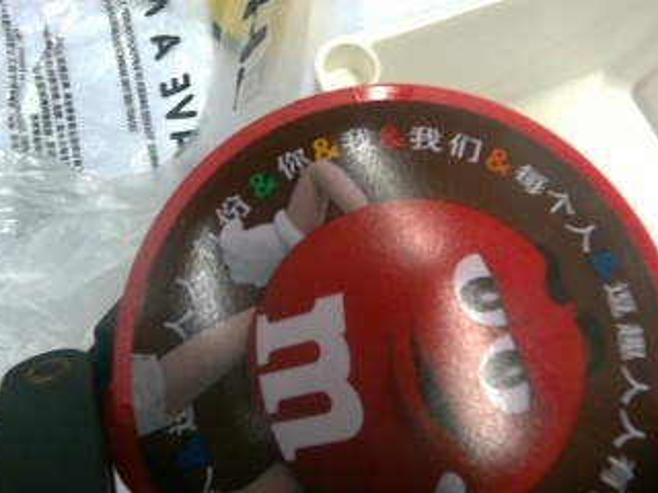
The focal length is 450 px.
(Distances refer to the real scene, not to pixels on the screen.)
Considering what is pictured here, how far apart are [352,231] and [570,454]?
2.9 cm

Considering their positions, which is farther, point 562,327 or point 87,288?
point 87,288

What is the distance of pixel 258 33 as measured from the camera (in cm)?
17.1

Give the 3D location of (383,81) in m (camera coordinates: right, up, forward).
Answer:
(0.018, 0.056, 0.152)

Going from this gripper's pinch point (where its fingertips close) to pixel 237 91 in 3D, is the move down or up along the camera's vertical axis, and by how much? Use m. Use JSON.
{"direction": "up", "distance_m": 0.070}

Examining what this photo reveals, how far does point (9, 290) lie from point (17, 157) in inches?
2.08

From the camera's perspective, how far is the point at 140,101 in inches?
8.07

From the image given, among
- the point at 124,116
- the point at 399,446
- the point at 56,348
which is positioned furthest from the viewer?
the point at 124,116

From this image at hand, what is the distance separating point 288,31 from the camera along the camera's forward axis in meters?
0.17

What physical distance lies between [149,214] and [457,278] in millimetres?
145

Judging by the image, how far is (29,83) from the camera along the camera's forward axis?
0.20 meters

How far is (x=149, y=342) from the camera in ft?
0.15

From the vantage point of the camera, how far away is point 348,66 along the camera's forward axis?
0.13 m

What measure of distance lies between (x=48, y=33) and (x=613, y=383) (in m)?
0.26

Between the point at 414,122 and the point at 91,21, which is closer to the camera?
the point at 414,122

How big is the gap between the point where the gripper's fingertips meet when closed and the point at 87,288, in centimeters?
10.3

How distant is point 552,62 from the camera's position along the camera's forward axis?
0.19 meters

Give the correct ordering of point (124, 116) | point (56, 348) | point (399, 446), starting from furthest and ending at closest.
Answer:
point (124, 116) → point (56, 348) → point (399, 446)

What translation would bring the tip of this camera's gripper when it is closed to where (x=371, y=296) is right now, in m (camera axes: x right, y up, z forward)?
(-0.003, 0.001, -0.068)

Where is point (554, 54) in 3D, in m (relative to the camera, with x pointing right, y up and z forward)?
(0.094, 0.081, 0.188)

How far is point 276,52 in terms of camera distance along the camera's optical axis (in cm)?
16.0

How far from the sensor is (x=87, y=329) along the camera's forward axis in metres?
0.15

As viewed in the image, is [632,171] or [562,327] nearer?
[562,327]

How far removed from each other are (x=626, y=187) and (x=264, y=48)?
18.2cm

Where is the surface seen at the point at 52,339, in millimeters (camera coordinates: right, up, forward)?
(-95, -32, 151)

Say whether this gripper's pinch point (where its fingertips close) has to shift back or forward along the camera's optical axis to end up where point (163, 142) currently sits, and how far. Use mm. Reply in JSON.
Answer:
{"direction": "forward", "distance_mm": 88}

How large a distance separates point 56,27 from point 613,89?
27.7 cm
